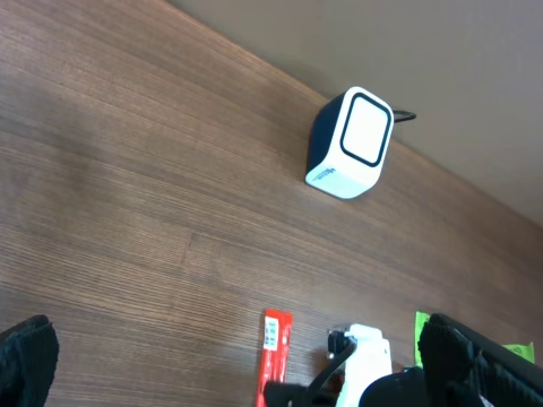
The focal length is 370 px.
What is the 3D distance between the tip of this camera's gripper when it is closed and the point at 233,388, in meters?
0.312

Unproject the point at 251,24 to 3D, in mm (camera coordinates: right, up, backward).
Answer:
(-27, 238, -485)

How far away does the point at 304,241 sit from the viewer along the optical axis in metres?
0.474

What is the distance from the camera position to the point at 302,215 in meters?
0.484

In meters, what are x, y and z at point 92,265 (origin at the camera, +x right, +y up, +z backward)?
(-0.164, -0.056, -0.323)

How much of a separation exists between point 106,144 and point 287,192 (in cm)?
22.8

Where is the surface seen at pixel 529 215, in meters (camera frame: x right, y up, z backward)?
(0.555, -0.026, -0.836)

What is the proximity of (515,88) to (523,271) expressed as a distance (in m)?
0.412

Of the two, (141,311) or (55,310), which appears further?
(141,311)

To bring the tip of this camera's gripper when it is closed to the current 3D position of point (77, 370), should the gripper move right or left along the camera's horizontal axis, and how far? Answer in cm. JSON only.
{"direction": "left", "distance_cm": 15.4}

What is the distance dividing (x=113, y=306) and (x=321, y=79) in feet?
1.400

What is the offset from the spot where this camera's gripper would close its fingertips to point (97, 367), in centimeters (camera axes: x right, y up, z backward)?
(-14.0, -10.8, -20.7)

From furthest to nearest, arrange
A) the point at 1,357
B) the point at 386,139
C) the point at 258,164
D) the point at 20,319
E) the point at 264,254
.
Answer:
the point at 386,139
the point at 258,164
the point at 264,254
the point at 20,319
the point at 1,357

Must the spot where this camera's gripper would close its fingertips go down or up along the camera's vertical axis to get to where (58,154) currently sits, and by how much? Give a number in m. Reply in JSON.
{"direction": "up", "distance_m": 0.081}

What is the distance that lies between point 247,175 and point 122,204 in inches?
6.17

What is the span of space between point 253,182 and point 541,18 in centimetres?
37.4

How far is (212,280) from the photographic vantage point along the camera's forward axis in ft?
1.265

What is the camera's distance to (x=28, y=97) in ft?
1.092

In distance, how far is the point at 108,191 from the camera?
350 mm

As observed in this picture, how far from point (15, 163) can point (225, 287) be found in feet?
0.772

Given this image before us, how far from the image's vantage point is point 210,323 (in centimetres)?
37.1

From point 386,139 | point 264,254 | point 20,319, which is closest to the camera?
point 20,319

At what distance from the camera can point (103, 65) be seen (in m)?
0.386

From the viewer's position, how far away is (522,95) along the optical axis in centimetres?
54.1

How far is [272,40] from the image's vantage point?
50.4cm

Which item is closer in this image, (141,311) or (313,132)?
(141,311)

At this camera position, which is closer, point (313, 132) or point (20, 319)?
point (20, 319)
